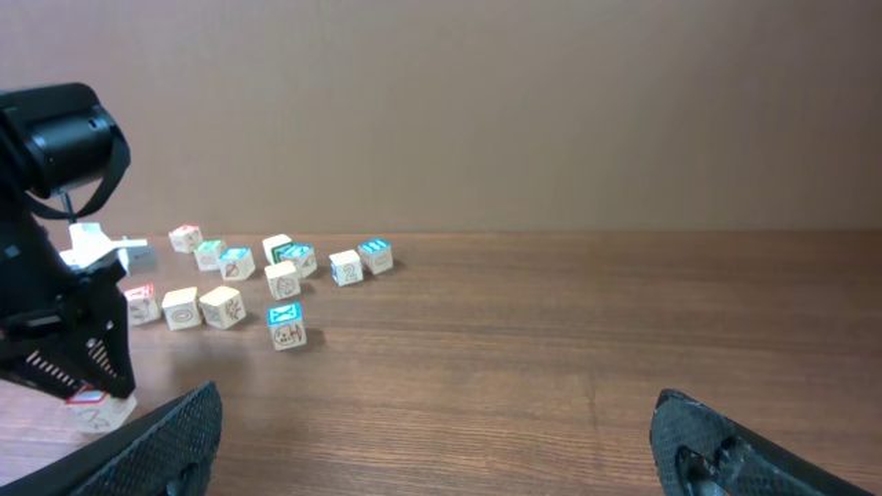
How big is the sideways gap from the hand to the small wooden cube near column 222, row 305, and which way?
a: left 22 cm b: right 22 cm
a
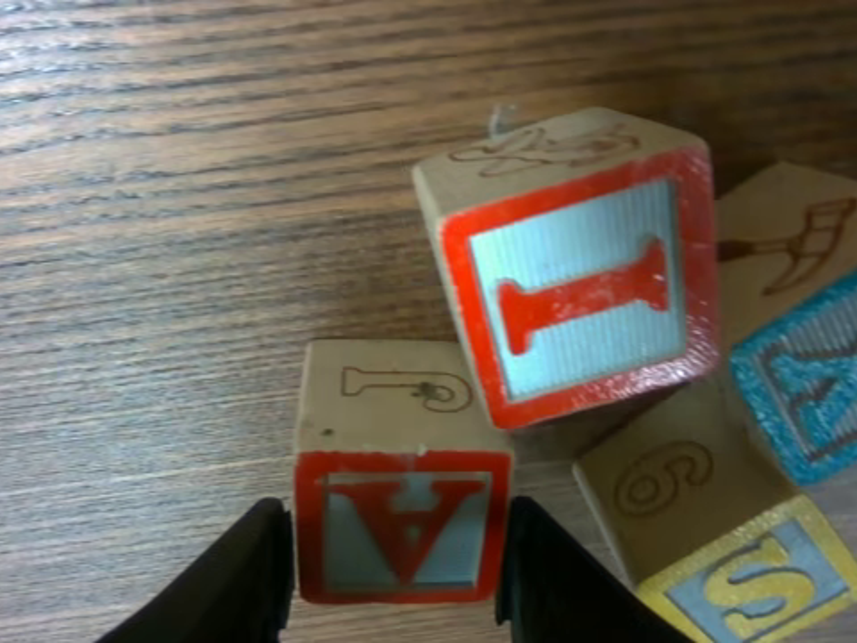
How big is the sideways gap from the hand to the small wooden cube near column 568, row 204, and which way? Use cm. Roughly is fine.
right 2 cm
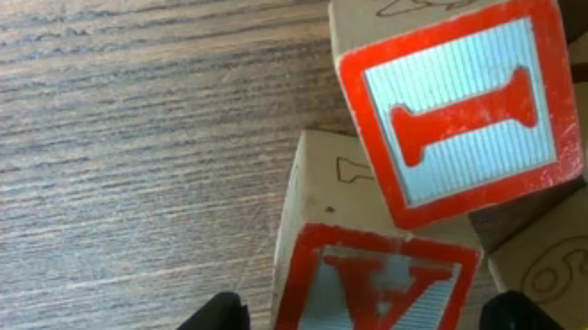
How big is the sideways gap from the hand to the small wooden cube near column 448, row 34, and which way? Use cm. Roughly is fine.
right 1 cm
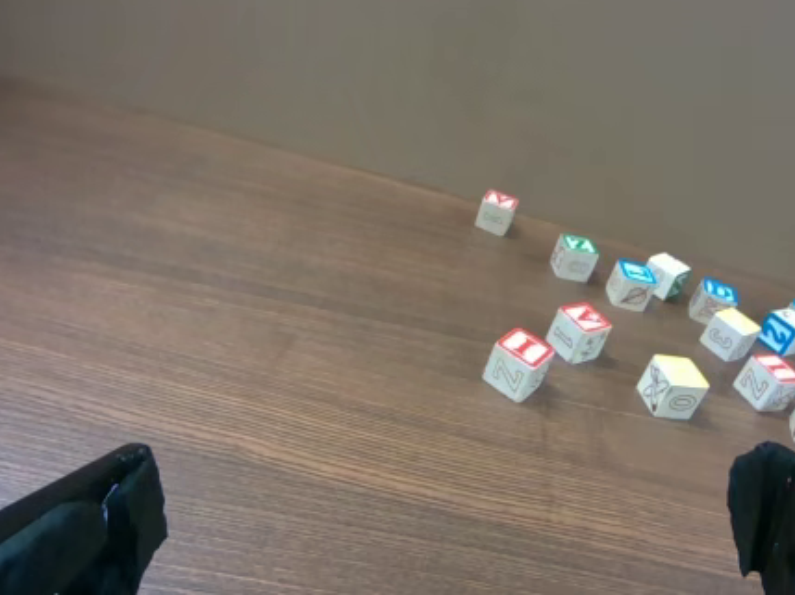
How big is the sideways gap from the hand to the red-lettered wooden cube near column 519, row 360, and which way?
a: left 4 cm b: right 4 cm
b
